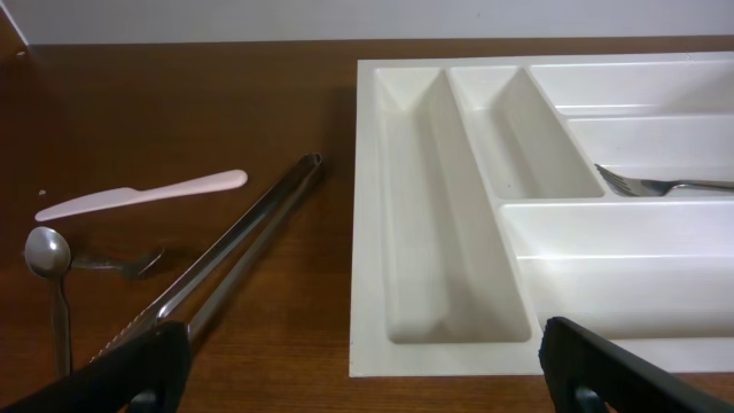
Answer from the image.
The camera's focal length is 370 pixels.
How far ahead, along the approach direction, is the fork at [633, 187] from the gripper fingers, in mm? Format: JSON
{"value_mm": 228}
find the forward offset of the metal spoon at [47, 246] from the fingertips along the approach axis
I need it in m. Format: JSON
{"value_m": 0.156}
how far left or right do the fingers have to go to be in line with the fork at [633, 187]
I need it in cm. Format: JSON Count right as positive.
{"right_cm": 23.3}
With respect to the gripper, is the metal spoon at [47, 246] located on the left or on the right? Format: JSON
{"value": "left"}
